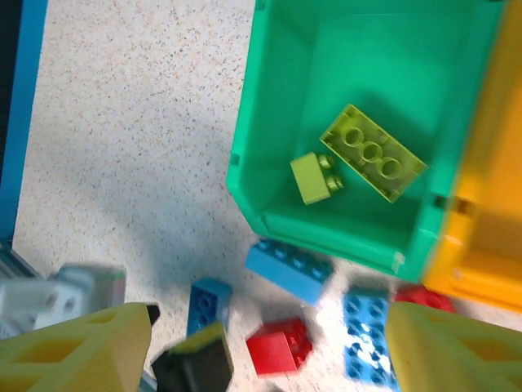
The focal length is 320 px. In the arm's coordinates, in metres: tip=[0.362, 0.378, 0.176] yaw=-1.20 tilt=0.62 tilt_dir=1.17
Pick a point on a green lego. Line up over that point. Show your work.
Green lego: pixel (361, 143)
Spot straight below the gripper: (354, 245)
Error right in the picture: about 0.000 m
Error up in the picture: about 0.066 m
Picture right, in the arm's axes = (cos(yaw), sin(yaw)) = (cos(-1.20), sin(-1.20)) = (0.362, -0.932)
Picture up, in the arm's axes = (-sin(yaw), cos(yaw)) = (0.932, 0.362)
Move = error right * picture right + error up * picture up = 0.000 * (0.362, -0.932) + 0.066 * (0.932, 0.362) = (0.062, 0.024) m
Target = tip + move = (0.362, 0.378) + (0.062, 0.024) = (0.424, 0.402) m
Distance to move = sqrt(0.062^2 + 0.024^2) = 0.066 m
Already lined up (within 0.02 m)? 0.066 >= 0.02, so no
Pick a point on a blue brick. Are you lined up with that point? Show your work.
Blue brick: pixel (364, 306)
Spot straight below the gripper: (354, 245)
Error right in the picture: about 0.002 m
Error up in the picture: about -0.047 m
Picture right, in the arm's axes = (cos(yaw), sin(yaw)) = (cos(-1.20), sin(-1.20)) = (0.362, -0.932)
Picture up, in the arm's axes = (-sin(yaw), cos(yaw)) = (0.932, 0.362)
Move = error right * picture right + error up * picture up = 0.002 * (0.362, -0.932) + (-0.047) * (0.932, 0.362) = (-0.043, -0.019) m
Target = tip + move = (0.362, 0.378) + (-0.043, -0.019) = (0.319, 0.359) m
Distance to move = sqrt((-0.043)^2 + (-0.019)^2) = 0.047 m
Lined up (within 0.02 m)? 0.047 >= 0.02, so no
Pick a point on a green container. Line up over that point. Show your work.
Green container: pixel (406, 60)
Spot straight below the gripper: (354, 245)
Error right in the picture: about 0.027 m
Error up in the picture: about 0.122 m
Picture right, in the arm's axes = (cos(yaw), sin(yaw)) = (cos(-1.20), sin(-1.20)) = (0.362, -0.932)
Picture up, in the arm's axes = (-sin(yaw), cos(yaw)) = (0.932, 0.362)
Move = error right * picture right + error up * picture up = 0.027 * (0.362, -0.932) + 0.122 * (0.932, 0.362) = (0.123, 0.019) m
Target = tip + move = (0.362, 0.378) + (0.123, 0.019) = (0.485, 0.397) m
Distance to move = sqrt(0.123^2 + 0.019^2) = 0.124 m
Already lined up (within 0.02 m)? 0.124 >= 0.02, so no
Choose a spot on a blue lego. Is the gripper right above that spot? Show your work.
Blue lego: pixel (296, 271)
Spot straight below the gripper: (354, 245)
Error right in the picture: about -0.044 m
Error up in the picture: about -0.024 m
Picture right, in the arm's axes = (cos(yaw), sin(yaw)) = (cos(-1.20), sin(-1.20)) = (0.362, -0.932)
Picture up, in the arm's axes = (-sin(yaw), cos(yaw)) = (0.932, 0.362)
Move = error right * picture right + error up * picture up = -0.044 * (0.362, -0.932) + (-0.024) * (0.932, 0.362) = (-0.038, 0.032) m
Target = tip + move = (0.362, 0.378) + (-0.038, 0.032) = (0.324, 0.410) m
Distance to move = sqrt((-0.038)^2 + 0.032^2) = 0.050 m
Lined up (within 0.02 m)? 0.050 >= 0.02, so no
